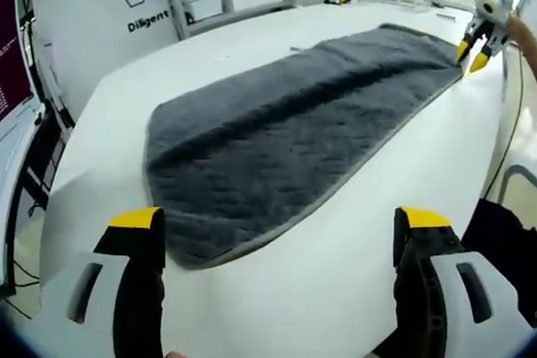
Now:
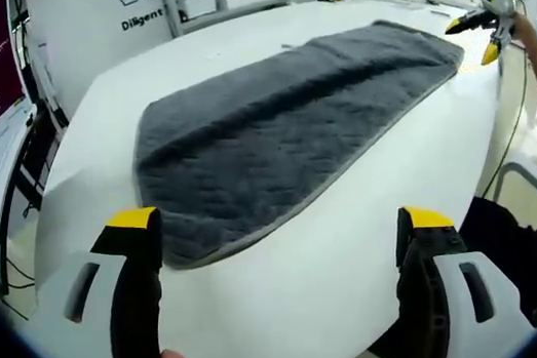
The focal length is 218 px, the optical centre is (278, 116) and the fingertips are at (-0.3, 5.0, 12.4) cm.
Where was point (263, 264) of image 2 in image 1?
[275, 264]
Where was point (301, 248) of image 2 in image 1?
[313, 248]
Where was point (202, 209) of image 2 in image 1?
[215, 210]
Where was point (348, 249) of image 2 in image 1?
[359, 249]
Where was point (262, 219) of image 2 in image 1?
[275, 218]
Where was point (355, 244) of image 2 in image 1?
[366, 244]
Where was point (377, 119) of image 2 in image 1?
[386, 122]
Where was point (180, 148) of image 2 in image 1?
[191, 149]
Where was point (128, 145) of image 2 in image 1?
[137, 145]
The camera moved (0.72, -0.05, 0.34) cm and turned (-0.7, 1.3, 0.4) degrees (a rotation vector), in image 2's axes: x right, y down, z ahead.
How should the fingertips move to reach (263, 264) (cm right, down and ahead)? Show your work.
Match in image 1: (275, 264)
Lens distortion: too large to triangulate
Depth by eye ~ 13.1 cm
Right of the camera ~ -1.1 cm
Down from the camera ~ 10.7 cm
From the fingertips = (right, down, depth) - fingertips = (-1.1, 10.7, 13.1) - (-0.3, 5.0, 12.4) = (-0.8, 5.7, 0.7) cm
Between the fingers? no
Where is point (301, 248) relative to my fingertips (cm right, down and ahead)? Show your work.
Match in image 1: (313, 248)
Lens distortion: too large to triangulate
Depth by eye ~ 13.8 cm
Right of the camera ~ 1.7 cm
Down from the camera ~ 9.7 cm
From the fingertips = (right, down, depth) - fingertips = (1.7, 9.7, 13.8) - (-0.3, 5.0, 12.4) = (2.0, 4.7, 1.4) cm
Between the fingers? no
